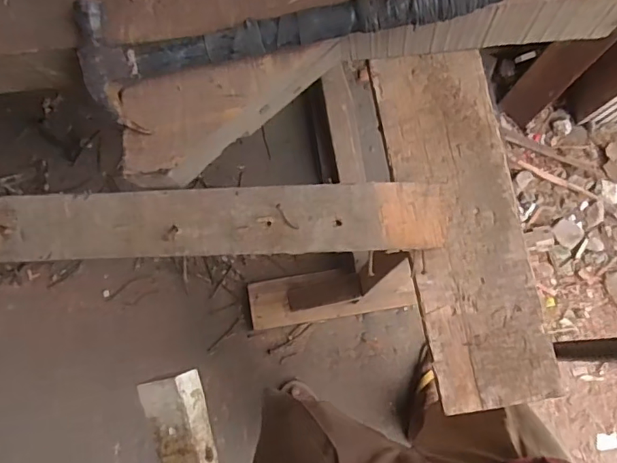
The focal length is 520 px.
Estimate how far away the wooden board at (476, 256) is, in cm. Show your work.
Endpoints: (421, 55), (504, 406)
True size ≈ 33.0 cm
Size in pixels = sqrt((504 - 421)^2 + (406 - 55)^2) = 361 px
Depth = focal length * true size / size in pixels = 520 * 33.0 / 361 = 47.5 cm
